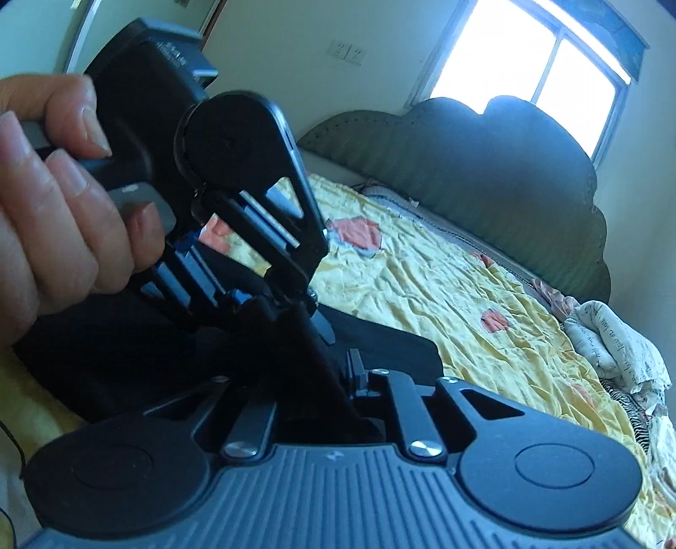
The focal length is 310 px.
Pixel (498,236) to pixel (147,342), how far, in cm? 164.9 cm
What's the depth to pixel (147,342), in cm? 14.2 cm
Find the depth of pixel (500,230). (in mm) 1454 mm
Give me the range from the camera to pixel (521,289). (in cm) 65.6 cm
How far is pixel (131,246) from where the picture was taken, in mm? 95 mm
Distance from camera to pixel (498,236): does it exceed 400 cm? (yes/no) no
